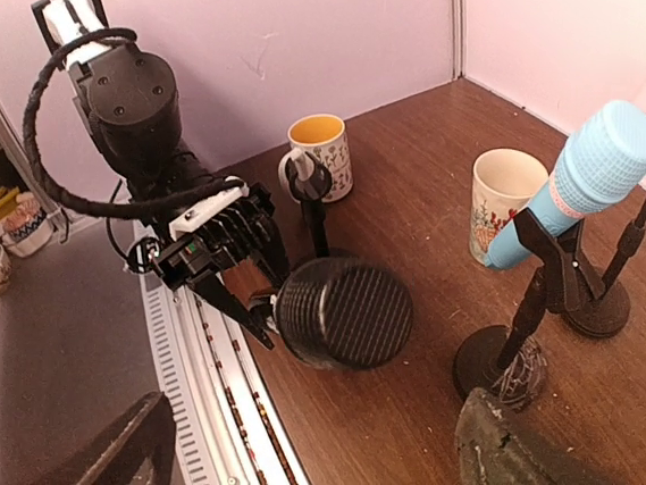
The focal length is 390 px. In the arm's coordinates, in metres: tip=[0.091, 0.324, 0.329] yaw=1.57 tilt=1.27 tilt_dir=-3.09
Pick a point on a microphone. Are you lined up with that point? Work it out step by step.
Microphone: pixel (610, 155)
Spot straight below the gripper: below the image
Error right in the image ≈ 0.141 m
Error up in the image ≈ 0.088 m
Image right, in the arm's axes = (cos(yaw), sin(yaw)) = (cos(1.57), sin(1.57)) = (0.001, 1.000)
Image up, in the arm's axes = (-sin(yaw), cos(yaw)) = (-1.000, 0.001)
Move = error right × image right + error up × image up = 0.141 × (0.001, 1.000) + 0.088 × (-1.000, 0.001) = (-0.088, 0.141) m
New position = tip + move = (0.091, 0.324) + (-0.088, 0.141) = (0.003, 0.465) m
Distance to move = √((-0.088)² + 0.141²) = 0.166 m
Lined up (within 0.02 m)? 0.166 ≥ 0.02, so no
